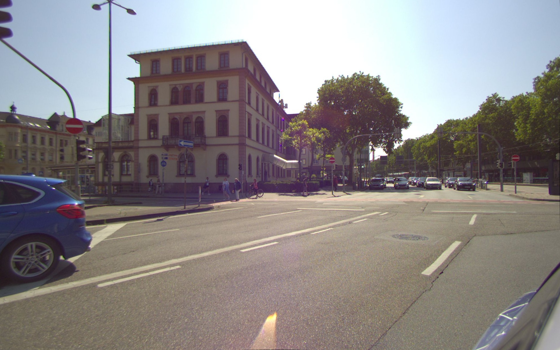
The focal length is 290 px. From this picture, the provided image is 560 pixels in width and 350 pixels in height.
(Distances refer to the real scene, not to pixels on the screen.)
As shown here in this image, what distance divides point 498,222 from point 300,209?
7568 mm

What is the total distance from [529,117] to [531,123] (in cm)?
433

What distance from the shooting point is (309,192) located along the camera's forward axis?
101ft

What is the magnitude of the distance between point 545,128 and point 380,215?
56866 millimetres

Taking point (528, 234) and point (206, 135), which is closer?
point (528, 234)

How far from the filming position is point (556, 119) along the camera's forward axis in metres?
45.3

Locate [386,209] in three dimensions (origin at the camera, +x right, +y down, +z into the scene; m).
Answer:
(5.13, 1.68, 13.47)

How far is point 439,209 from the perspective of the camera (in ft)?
42.3

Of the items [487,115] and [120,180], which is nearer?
[120,180]

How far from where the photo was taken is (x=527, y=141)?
65430 millimetres

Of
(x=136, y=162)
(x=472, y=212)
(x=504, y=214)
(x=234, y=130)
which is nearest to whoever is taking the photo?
(x=504, y=214)

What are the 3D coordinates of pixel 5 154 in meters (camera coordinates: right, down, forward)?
(-63.35, -3.97, 67.74)

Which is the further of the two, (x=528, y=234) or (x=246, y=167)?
(x=246, y=167)

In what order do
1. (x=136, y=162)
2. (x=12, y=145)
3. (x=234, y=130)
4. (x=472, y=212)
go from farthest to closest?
(x=12, y=145), (x=136, y=162), (x=234, y=130), (x=472, y=212)

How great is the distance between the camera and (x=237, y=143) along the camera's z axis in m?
31.3

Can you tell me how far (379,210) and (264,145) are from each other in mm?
27975

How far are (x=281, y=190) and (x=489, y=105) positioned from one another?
64.0 m

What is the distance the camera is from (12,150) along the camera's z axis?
6727 centimetres

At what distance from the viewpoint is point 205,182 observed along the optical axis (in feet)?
92.9

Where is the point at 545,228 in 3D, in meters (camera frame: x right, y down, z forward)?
(7.25, 1.47, 7.79)

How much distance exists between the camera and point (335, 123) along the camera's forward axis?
49703mm

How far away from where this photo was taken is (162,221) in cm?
1065

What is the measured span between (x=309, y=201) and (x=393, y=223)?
35.5 feet
